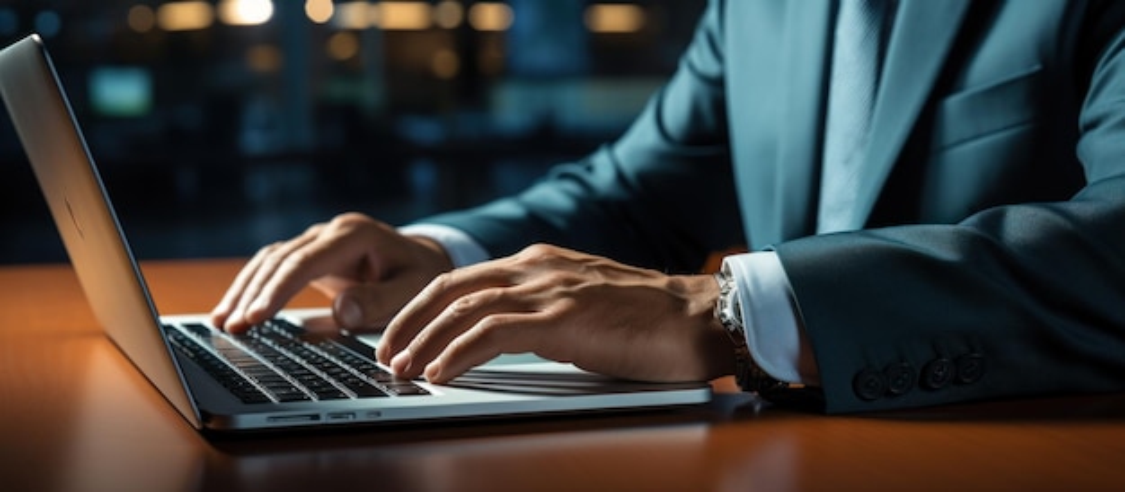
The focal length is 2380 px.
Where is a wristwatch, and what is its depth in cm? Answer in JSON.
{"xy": [737, 338], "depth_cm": 119.2}
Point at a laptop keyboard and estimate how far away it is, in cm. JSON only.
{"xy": [286, 365], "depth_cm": 122.8}
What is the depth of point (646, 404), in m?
1.14
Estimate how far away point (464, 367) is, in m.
1.15
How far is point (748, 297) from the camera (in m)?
1.18
